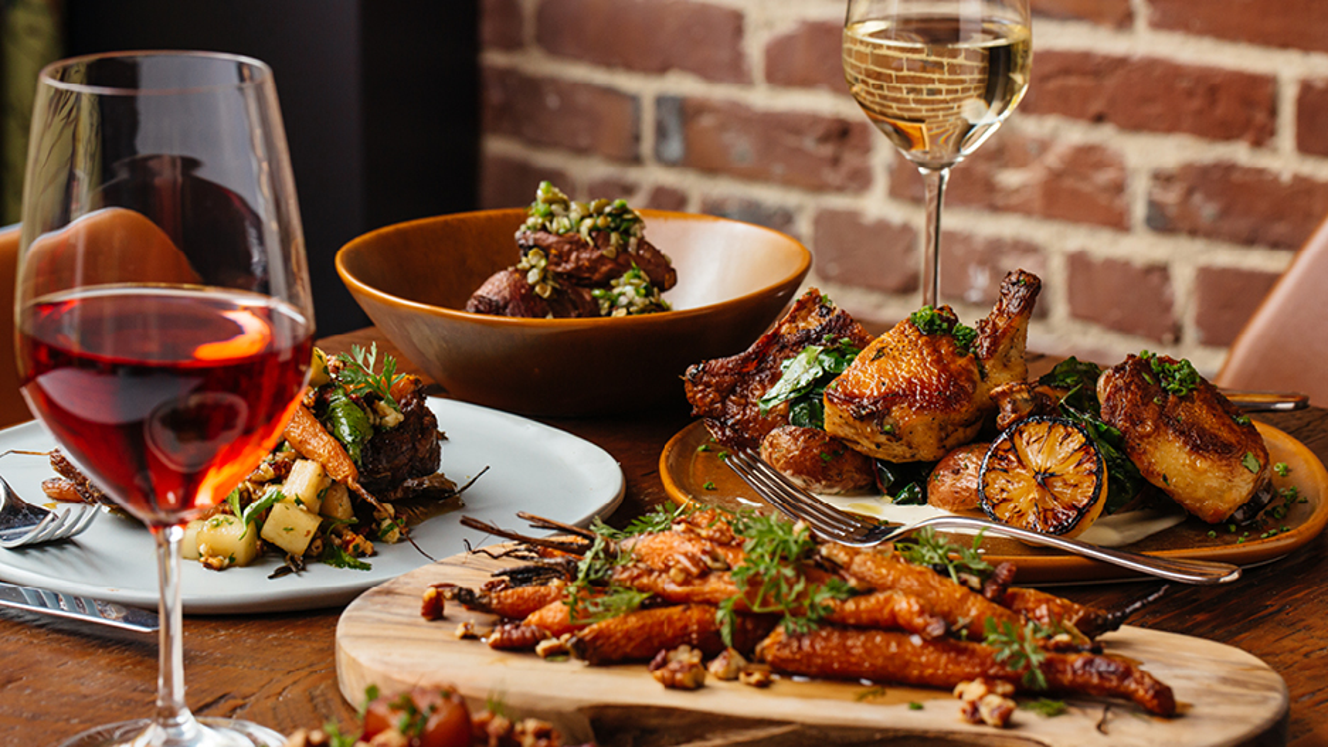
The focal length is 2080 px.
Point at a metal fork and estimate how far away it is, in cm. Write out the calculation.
Pixel: (879, 535)
Edge pixels: (730, 467), (1236, 577)
Span in pixels = √((1236 - 730)² + (577 - 467)²) = 518 px
Real span ≈ 18.7 cm
Depth = focal length × real span / span in pixels = 2080 × 18.7 / 518 = 75.1 cm
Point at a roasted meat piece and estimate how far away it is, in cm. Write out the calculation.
Pixel: (933, 380)
Edge pixels: (839, 437), (1040, 287)
Span in pixels = √((1040 - 839)² + (437 - 287)²) = 251 px
Real span ≈ 9.7 cm
Depth = focal length × real span / span in pixels = 2080 × 9.7 / 251 = 80.4 cm
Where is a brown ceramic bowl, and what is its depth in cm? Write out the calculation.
Pixel: (570, 349)
Edge pixels: (366, 311), (787, 302)
Span in pixels = √((787 - 366)² + (311 - 302)²) = 421 px
Real span ≈ 19.0 cm
Depth = focal length × real span / span in pixels = 2080 × 19.0 / 421 = 93.9 cm
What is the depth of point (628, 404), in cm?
94.1
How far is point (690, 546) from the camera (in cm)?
67.6
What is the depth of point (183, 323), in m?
0.599
